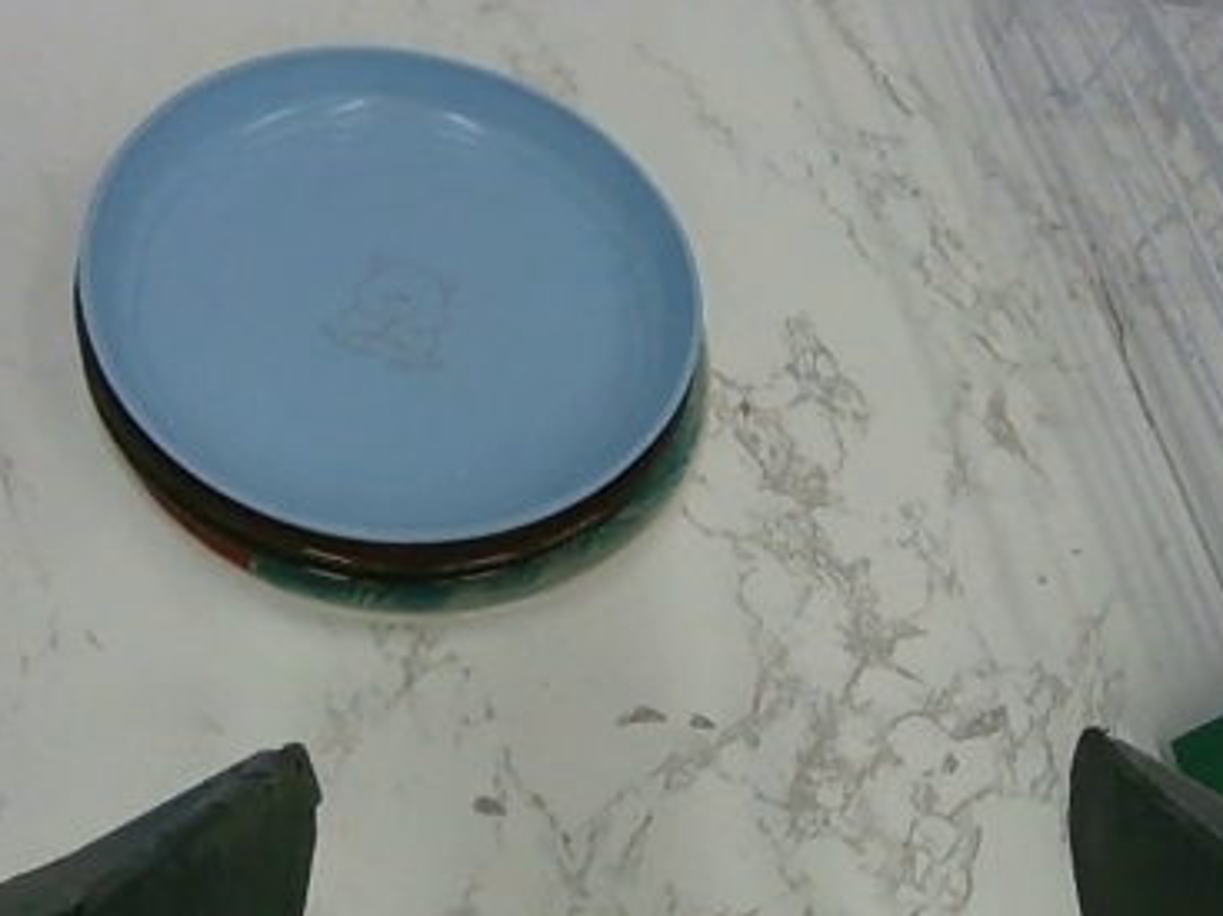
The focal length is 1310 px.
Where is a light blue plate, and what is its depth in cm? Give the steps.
Position in the image: (391, 301)
Edge pixels: (81, 296), (698, 296)
Apparent size = 698 - 81 = 617 px
True size ≈ 20.3 cm
Distance = focal length · true size / apparent size = 1310 · 20.3 / 617 = 43.1 cm
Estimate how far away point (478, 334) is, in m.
0.452
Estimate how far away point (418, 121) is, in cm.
47.7
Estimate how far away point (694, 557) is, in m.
0.483
